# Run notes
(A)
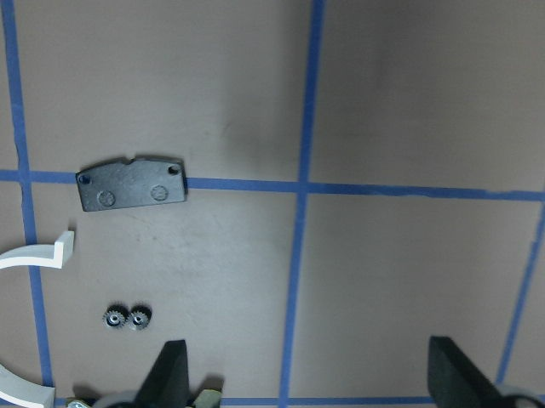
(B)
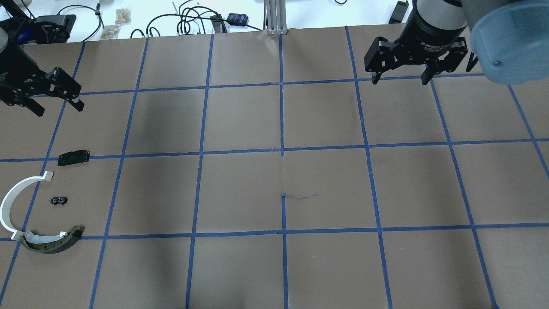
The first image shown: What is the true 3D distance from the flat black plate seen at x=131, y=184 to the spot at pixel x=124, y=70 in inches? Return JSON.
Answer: {"value_in": 4.1}
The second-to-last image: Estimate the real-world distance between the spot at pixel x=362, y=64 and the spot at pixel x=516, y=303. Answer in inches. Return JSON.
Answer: {"value_in": 12.5}
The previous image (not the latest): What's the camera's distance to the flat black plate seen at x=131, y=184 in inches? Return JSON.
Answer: {"value_in": 14.8}
